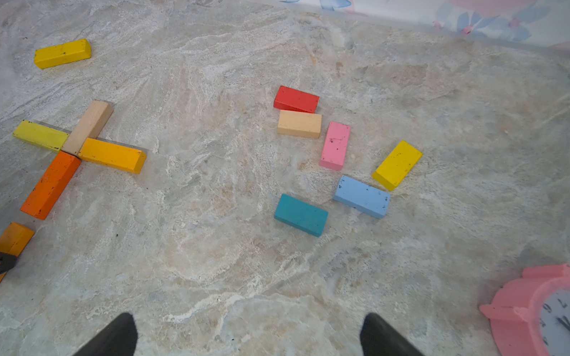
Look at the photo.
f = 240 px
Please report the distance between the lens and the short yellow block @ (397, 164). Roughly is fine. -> The short yellow block @ (397, 164) sits about 33 centimeters away.
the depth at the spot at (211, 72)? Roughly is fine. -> The spot at (211, 72) sits about 39 centimeters away.
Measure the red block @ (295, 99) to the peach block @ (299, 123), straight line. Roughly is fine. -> It's about 4 centimeters.
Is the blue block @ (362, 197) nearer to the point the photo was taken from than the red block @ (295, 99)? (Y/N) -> Y.
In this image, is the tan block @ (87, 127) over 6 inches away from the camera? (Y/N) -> Y.
